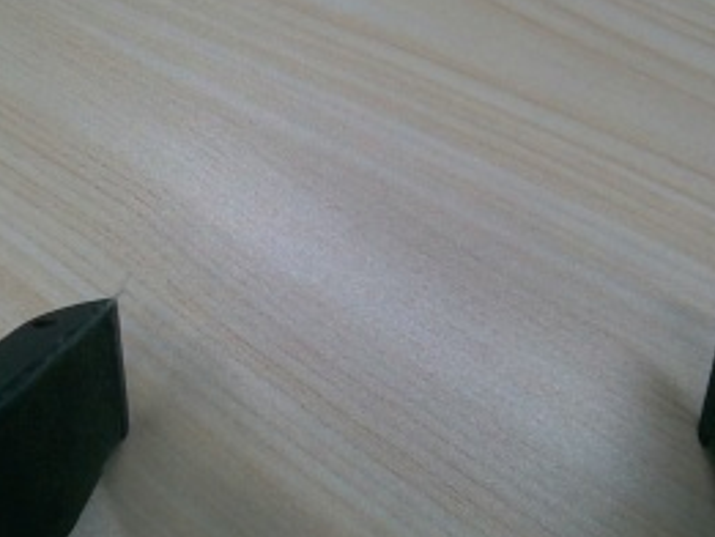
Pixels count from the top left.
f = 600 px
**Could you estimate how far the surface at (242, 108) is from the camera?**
128 mm, roughly.

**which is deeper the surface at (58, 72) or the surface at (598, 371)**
My answer is the surface at (58, 72).

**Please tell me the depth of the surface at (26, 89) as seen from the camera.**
It's about 131 mm away.

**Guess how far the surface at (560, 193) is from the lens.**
119 mm from the camera.

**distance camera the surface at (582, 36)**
It's about 139 mm away.

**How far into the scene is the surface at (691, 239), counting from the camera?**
The surface at (691, 239) sits about 114 mm away.

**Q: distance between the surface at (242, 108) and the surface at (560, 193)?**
About 69 mm.

